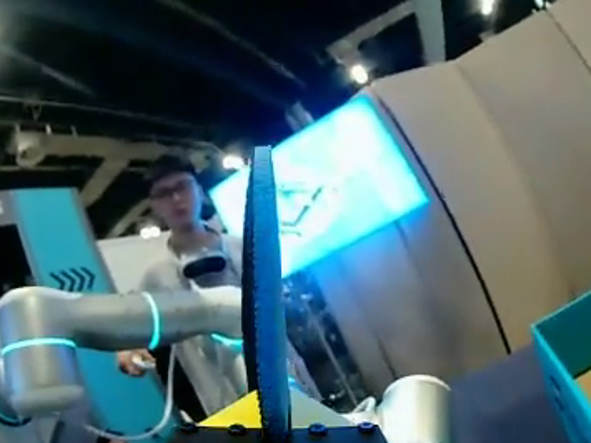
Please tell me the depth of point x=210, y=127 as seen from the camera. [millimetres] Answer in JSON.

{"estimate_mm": 5302}

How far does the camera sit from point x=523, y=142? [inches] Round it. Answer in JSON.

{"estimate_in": 68}

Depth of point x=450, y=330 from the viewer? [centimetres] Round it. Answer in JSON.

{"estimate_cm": 172}

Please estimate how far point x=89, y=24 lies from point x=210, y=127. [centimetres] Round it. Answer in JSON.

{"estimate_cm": 264}

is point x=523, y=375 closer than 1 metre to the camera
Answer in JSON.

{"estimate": true}

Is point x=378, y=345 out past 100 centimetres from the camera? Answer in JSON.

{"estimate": true}

